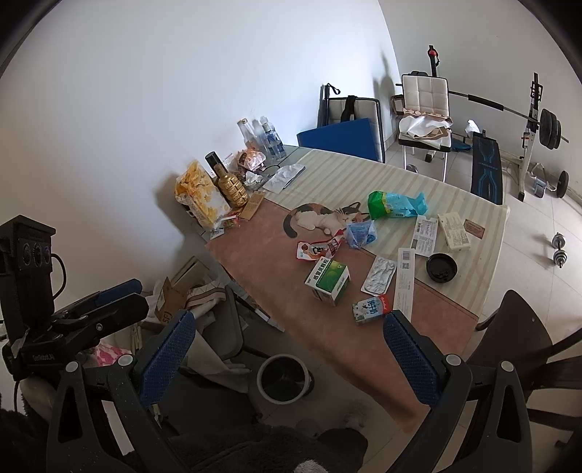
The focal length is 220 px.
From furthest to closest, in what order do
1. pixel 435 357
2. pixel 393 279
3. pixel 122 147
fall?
1. pixel 122 147
2. pixel 393 279
3. pixel 435 357

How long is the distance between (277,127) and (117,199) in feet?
2.997

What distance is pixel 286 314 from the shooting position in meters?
0.590

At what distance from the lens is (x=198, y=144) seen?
2.987ft

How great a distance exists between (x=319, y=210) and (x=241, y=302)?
78.2 centimetres

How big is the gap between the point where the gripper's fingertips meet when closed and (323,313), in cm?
45.3

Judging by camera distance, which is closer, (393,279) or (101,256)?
(393,279)

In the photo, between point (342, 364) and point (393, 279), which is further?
point (393, 279)

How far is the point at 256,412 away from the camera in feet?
3.397

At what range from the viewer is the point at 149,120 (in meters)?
0.703

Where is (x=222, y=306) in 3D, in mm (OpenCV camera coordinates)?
(-328, 294, 1045)

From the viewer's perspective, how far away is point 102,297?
0.554ft

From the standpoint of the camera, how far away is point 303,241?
0.719 meters

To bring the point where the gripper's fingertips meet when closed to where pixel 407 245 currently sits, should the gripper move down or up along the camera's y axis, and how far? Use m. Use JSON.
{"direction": "up", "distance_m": 0.041}

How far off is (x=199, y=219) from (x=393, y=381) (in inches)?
34.50

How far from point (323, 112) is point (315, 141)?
0.254 metres

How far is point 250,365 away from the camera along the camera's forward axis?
124.4 cm

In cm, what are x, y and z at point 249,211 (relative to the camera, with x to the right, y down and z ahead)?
(-16.3, -14.6, 91.0)

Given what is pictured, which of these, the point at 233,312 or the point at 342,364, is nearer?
the point at 342,364

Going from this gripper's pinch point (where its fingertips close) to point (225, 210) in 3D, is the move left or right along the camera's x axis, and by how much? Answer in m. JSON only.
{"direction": "left", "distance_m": 0.272}

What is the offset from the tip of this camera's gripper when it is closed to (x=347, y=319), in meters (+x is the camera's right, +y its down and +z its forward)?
(0.144, 0.143, 0.391)

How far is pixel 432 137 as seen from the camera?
1.212 meters

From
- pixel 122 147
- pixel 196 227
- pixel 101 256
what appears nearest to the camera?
pixel 122 147

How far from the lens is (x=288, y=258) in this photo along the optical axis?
0.700 metres

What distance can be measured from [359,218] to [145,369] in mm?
701

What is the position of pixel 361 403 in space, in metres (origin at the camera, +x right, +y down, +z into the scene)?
(0.370, 0.801, 0.899)

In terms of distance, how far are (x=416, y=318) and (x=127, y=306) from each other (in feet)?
1.786
